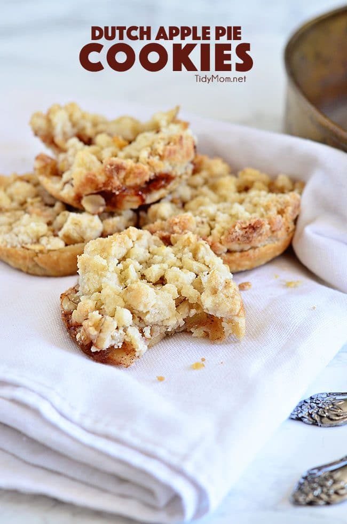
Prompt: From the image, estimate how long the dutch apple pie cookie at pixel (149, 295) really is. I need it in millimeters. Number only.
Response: 70

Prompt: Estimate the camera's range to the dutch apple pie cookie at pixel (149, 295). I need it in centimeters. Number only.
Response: 40.1

